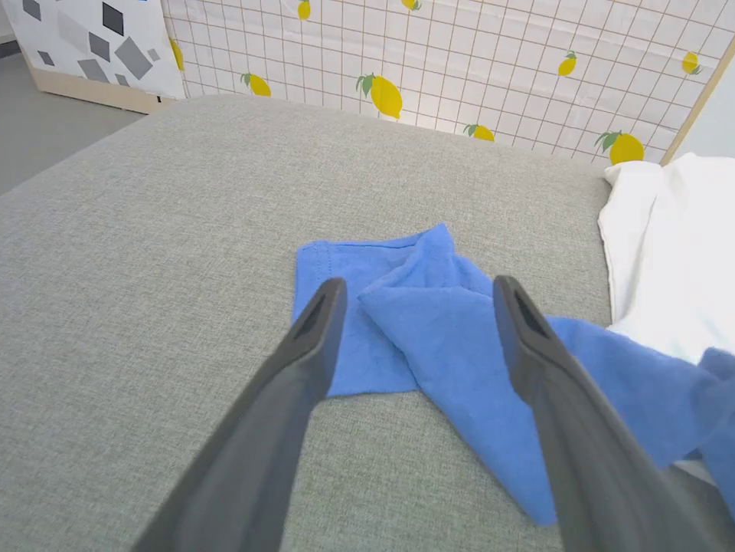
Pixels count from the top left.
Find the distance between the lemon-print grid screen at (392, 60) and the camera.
Around 0.841 metres
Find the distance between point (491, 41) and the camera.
Around 0.751 metres
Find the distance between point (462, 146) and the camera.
Around 0.398 metres
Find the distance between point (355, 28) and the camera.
Around 0.819 metres
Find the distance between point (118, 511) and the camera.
Around 0.158 metres
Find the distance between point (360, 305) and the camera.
Around 0.217 metres
